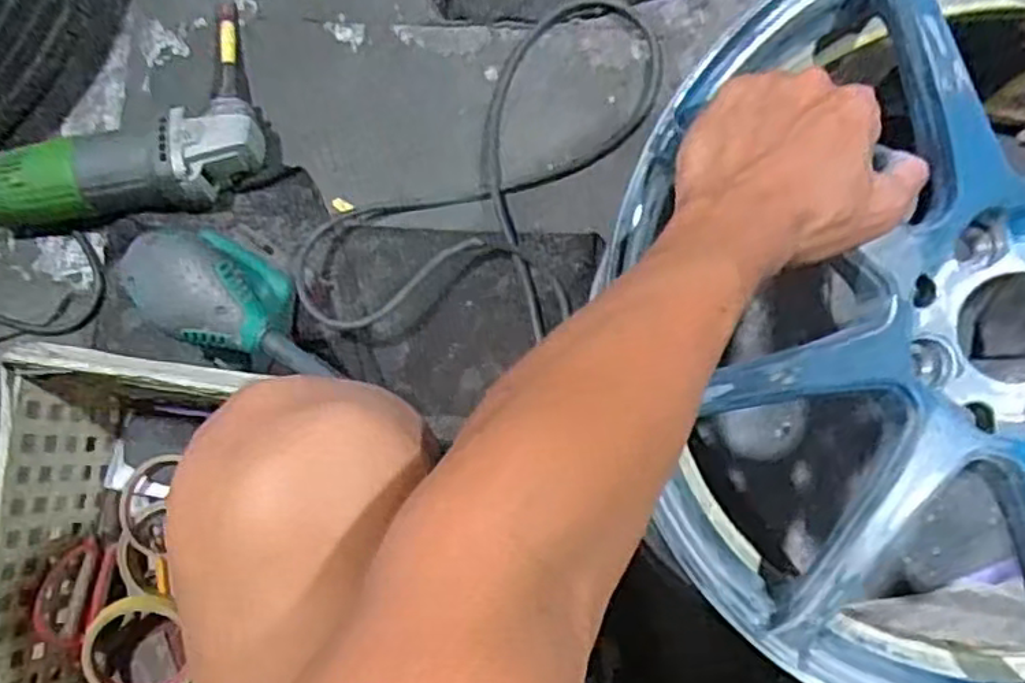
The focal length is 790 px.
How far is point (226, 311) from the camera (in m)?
0.569
